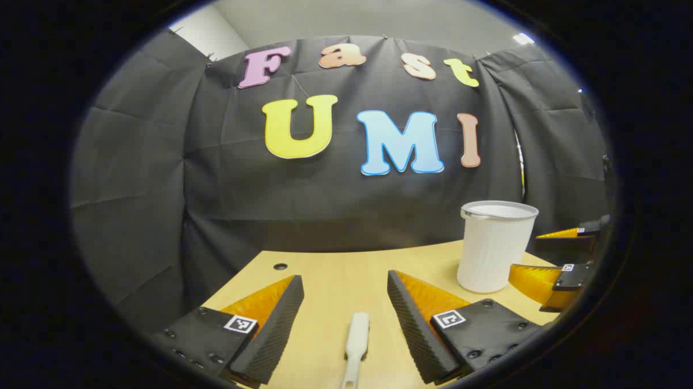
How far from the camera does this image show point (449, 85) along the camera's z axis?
753mm

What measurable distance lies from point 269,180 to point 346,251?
485 mm

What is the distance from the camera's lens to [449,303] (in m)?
0.083

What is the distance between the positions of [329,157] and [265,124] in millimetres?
367

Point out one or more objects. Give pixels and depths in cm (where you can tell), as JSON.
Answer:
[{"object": "worktop", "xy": [329, 276], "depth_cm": 57.2}, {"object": "small broom", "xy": [355, 351]}, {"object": "garbage bin", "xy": [494, 245]}]

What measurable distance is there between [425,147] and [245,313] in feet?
2.860

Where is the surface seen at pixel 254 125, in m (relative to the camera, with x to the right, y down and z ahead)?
(-0.437, -0.373, 0.737)

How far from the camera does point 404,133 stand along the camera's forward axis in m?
0.758

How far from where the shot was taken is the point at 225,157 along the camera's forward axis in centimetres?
73.4

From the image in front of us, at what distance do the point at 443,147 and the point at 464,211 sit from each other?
0.464 m

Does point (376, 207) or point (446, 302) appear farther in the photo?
point (376, 207)

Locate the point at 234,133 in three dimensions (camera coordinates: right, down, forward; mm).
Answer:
(-548, -344, 735)

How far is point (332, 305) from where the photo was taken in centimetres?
41.4

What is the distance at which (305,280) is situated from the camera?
543 mm

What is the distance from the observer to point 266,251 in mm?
744

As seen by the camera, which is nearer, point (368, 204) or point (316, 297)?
point (316, 297)

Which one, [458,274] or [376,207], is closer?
[458,274]

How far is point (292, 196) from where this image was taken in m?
0.745
